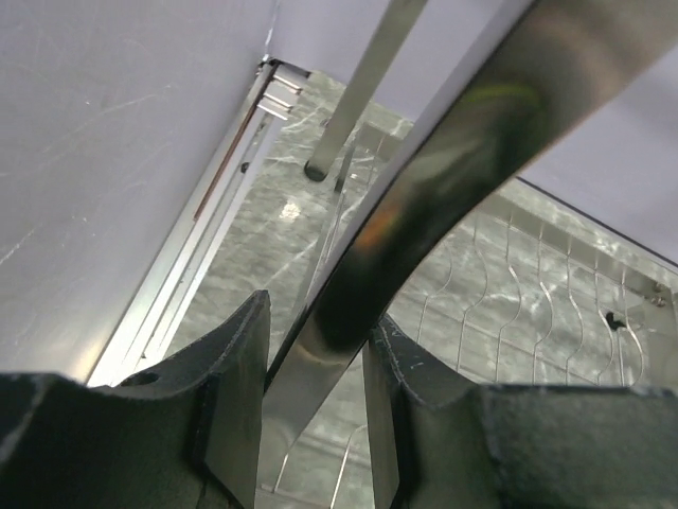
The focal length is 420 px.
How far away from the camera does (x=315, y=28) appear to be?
0.418 m

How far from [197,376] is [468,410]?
0.056 metres

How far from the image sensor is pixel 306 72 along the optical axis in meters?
0.463

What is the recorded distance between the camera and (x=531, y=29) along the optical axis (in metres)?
0.062

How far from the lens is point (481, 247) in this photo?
0.452 meters

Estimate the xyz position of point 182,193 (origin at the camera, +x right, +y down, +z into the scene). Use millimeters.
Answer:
(-132, -54, 352)

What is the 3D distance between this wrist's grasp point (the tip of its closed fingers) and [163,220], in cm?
22.3

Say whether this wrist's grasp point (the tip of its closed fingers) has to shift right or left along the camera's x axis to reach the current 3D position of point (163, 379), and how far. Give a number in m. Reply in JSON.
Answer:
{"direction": "left", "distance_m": 0.026}

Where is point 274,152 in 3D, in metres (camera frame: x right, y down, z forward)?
(-0.061, -0.101, 0.401)

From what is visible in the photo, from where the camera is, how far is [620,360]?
1.529ft

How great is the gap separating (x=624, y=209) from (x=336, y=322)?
1.855 ft

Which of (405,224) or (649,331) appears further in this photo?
(649,331)

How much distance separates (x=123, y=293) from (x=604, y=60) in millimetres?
308

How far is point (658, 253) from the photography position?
1.869 ft

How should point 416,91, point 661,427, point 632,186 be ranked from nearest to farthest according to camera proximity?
point 661,427, point 416,91, point 632,186

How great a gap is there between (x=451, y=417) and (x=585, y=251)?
557mm

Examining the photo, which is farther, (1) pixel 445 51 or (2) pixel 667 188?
(2) pixel 667 188

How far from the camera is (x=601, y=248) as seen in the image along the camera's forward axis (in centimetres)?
52.6

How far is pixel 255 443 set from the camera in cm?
10.4

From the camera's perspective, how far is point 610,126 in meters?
0.433

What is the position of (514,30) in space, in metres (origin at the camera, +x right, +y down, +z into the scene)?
(0.027, -0.035, 0.063)

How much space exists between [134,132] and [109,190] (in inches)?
1.16

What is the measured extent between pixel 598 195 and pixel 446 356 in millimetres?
315

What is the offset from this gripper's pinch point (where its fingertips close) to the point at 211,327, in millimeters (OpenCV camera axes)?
(-92, 37, 172)

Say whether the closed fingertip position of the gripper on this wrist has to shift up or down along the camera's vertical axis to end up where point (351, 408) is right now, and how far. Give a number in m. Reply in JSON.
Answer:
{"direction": "down", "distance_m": 0.106}

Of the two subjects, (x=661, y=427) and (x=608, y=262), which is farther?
(x=608, y=262)

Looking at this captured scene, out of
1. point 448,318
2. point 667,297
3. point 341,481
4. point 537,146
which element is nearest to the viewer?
point 537,146
